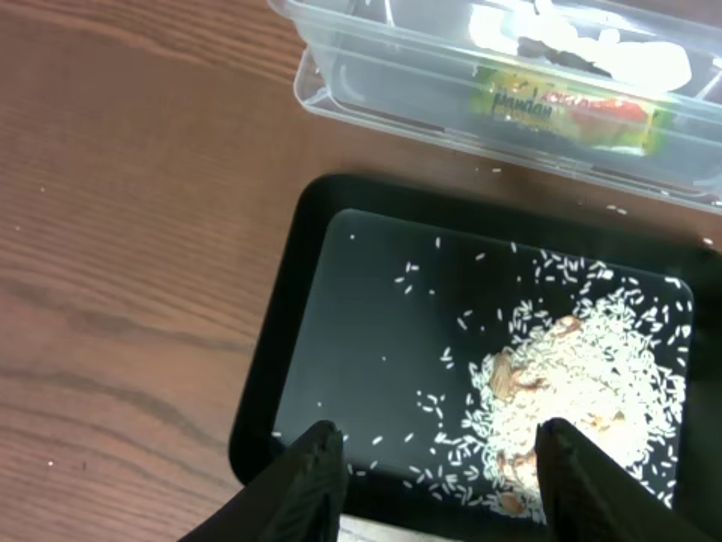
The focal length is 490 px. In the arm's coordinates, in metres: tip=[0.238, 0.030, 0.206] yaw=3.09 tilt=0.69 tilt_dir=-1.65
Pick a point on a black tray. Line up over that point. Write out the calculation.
Black tray: pixel (369, 225)
Where the gripper would land: (421, 407)
Gap right in the picture ≈ -0.037 m
Gap up in the picture ≈ 0.117 m
Picture right, in the arm's axes = (cos(yaw), sin(yaw)) = (cos(3.09), sin(3.09)) = (-0.999, 0.052)
Picture up, in the arm's axes = (-sin(yaw), cos(yaw)) = (-0.052, -0.999)
Move = gap right × picture right + gap up × picture up = -0.037 × (-0.999, 0.052) + 0.117 × (-0.052, -0.999) = (0.031, -0.119) m
Target = tip + move = (0.238, 0.030) + (0.031, -0.119) = (0.269, -0.089) m
Length of the move = √(0.031² + (-0.119)²) = 0.123 m
Lined up to begin with (within 0.02 m)? 0.123 ≥ 0.02, so no
